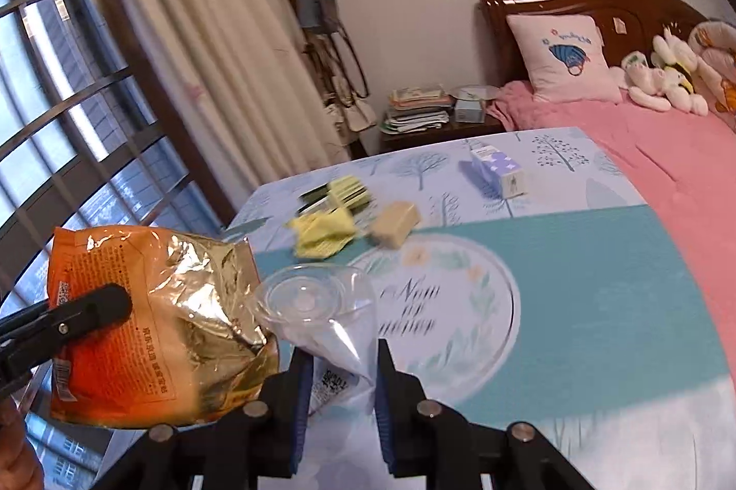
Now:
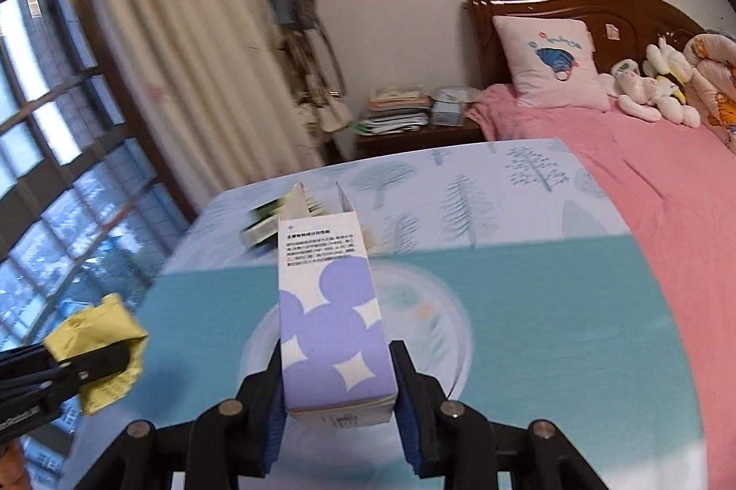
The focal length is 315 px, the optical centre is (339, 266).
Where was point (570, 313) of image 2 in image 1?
[602, 268]
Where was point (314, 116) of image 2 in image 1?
[341, 116]
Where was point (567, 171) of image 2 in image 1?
[587, 154]
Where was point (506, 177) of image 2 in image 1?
[533, 160]
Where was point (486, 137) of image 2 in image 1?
[508, 131]
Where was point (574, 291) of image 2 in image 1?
[603, 251]
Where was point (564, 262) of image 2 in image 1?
[592, 227]
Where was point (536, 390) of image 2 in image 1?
[581, 331]
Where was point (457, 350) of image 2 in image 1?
[508, 301]
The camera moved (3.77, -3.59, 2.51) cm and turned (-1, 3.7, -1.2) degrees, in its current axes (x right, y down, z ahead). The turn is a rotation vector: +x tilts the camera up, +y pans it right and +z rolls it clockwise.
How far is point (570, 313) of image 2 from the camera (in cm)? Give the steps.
Match in image 1: (602, 268)
Lens distortion: too large to triangulate
Estimated depth ~ 20.4 cm
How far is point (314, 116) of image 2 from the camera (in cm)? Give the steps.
Match in image 1: (341, 116)
Lens distortion: too large to triangulate
Estimated depth ~ 95.8 cm
